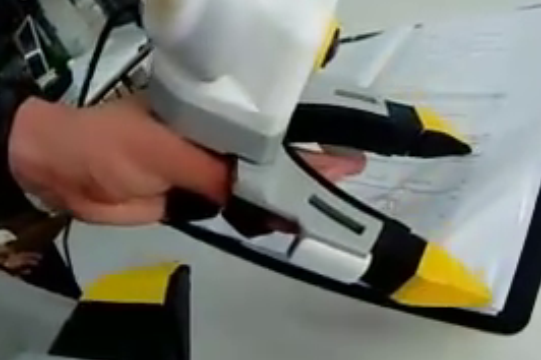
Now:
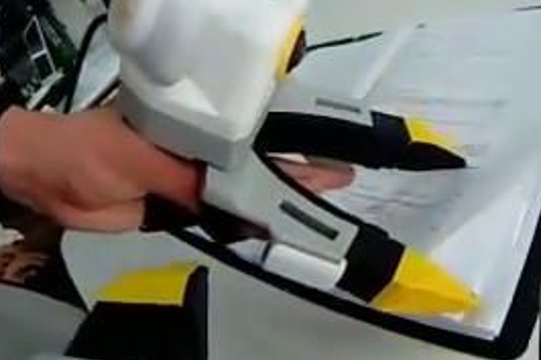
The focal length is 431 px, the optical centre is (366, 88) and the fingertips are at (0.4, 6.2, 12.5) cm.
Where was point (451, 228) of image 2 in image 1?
[462, 218]
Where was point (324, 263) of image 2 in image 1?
[350, 257]
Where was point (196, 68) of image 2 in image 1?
[238, 63]
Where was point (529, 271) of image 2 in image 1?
[529, 251]
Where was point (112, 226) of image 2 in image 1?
[131, 220]
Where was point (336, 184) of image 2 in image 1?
[349, 172]
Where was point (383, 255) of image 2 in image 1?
[406, 250]
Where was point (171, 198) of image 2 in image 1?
[199, 192]
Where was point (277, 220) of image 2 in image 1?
[307, 214]
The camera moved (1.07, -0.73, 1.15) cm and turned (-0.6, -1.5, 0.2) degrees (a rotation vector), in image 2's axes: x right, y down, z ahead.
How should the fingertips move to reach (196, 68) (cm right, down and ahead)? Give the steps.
In image 1: (238, 63)
Lens distortion: too large to triangulate
Estimated depth ≈ 15.1 cm
Right of the camera ≈ -6.3 cm
Down from the camera ≈ -0.8 cm
From the fingertips = (right, down, depth) − fingertips = (-6.3, -0.8, 15.1) − (0.4, 6.2, 12.5) = (-6.7, -7.0, 2.6) cm
Is that point where the fingertips would close? no
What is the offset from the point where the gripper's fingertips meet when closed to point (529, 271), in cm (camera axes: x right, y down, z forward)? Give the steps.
In image 1: (529, 251)
Lens distortion: too large to triangulate
Estimated depth ≈ 19.1 cm
Right of the camera ≈ 8.2 cm
Down from the camera ≈ 9.2 cm
From the fingertips = (right, down, depth) − fingertips = (8.2, 9.2, 19.1) − (0.4, 6.2, 12.5) = (7.8, 3.0, 6.6) cm
Is that point where the fingertips would close? no
